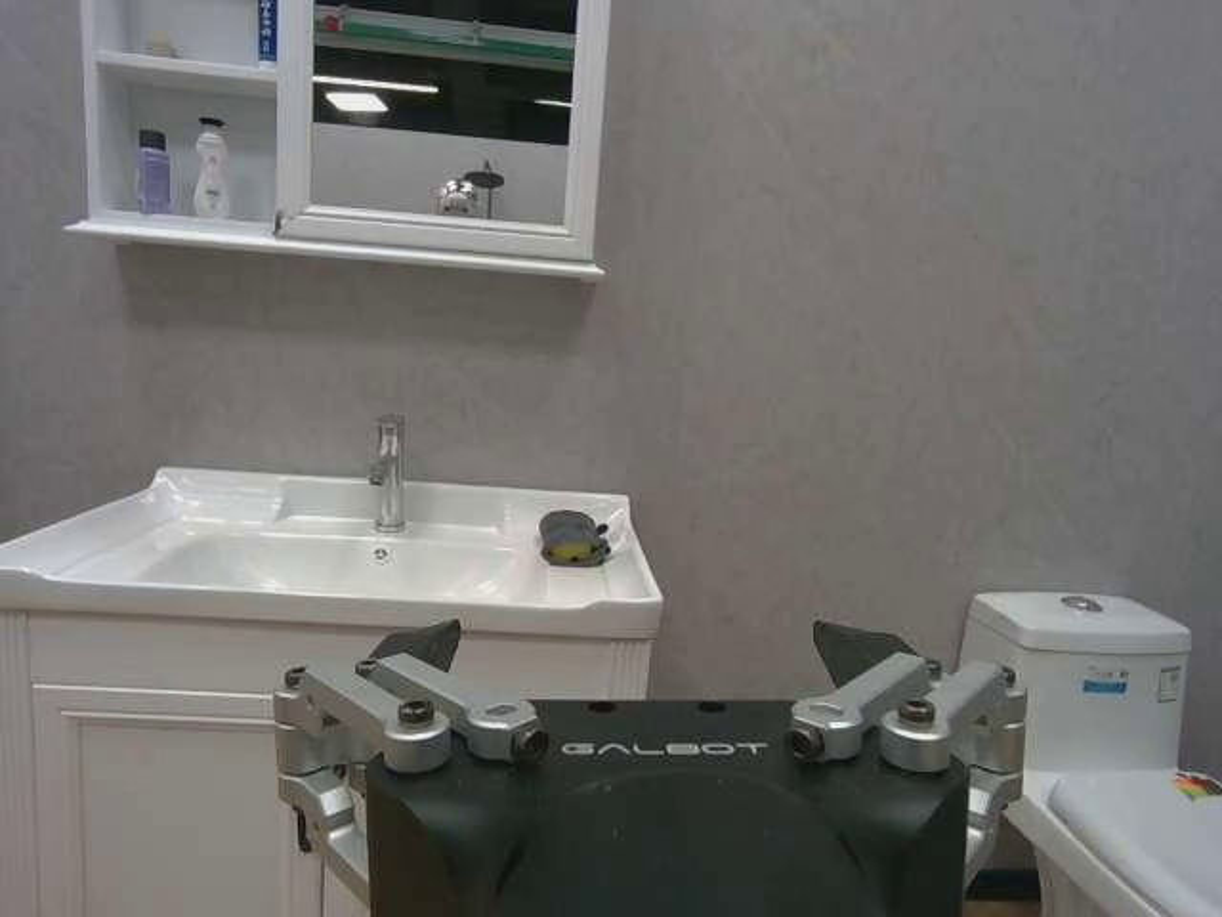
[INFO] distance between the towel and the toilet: 0.9m.
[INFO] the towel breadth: 0.1m.
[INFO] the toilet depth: 1.3m.
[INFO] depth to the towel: 1.1m.
